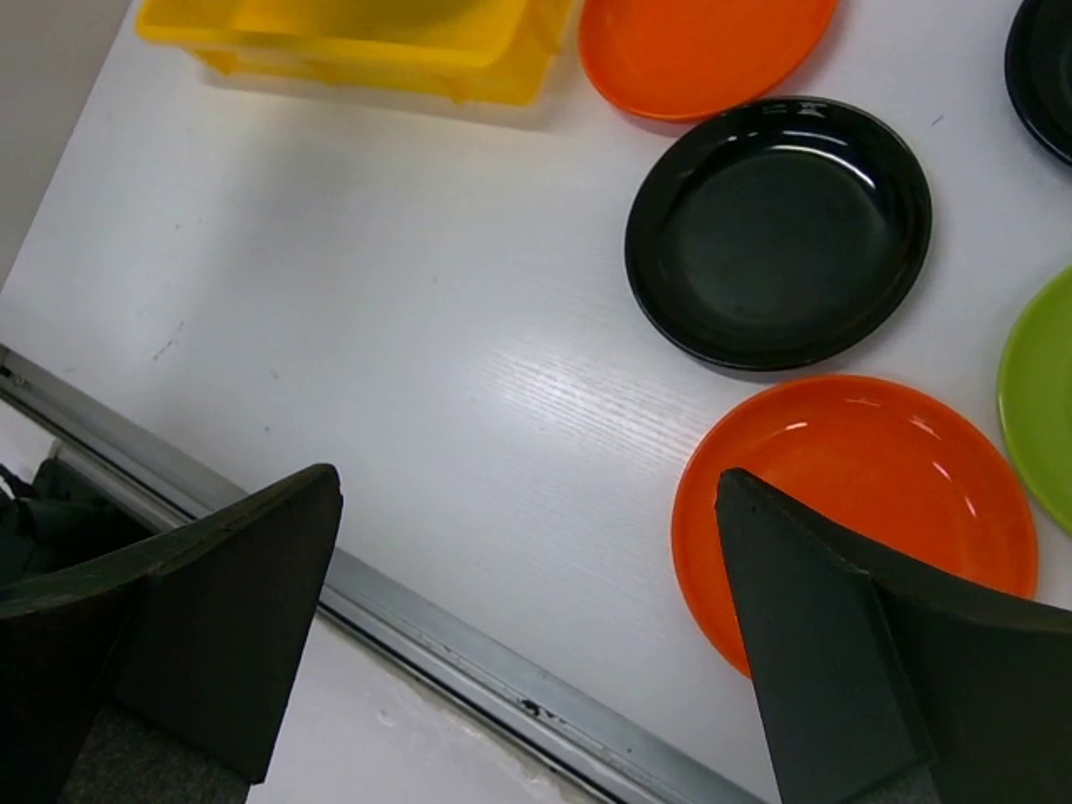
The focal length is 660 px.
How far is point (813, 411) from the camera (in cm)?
32.0
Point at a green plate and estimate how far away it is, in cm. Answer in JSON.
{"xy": [1035, 364], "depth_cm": 28.7}
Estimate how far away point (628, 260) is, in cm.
36.5
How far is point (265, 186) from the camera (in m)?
0.52
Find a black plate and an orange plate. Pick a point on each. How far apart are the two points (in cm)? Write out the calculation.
Black plate: pixel (779, 230), depth ≈ 34.7 cm
Orange plate: pixel (675, 59), depth ≈ 39.3 cm
Gap in the image plane ≈ 12.4 cm
Depth gap = 39.3 − 34.7 = 4.6 cm
Straight-line distance = √(gap in the image plane² + depth gap²) = √(12.4² + 4.6²) = 13.2 cm
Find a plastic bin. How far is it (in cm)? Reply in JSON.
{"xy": [478, 29], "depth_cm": 46.2}
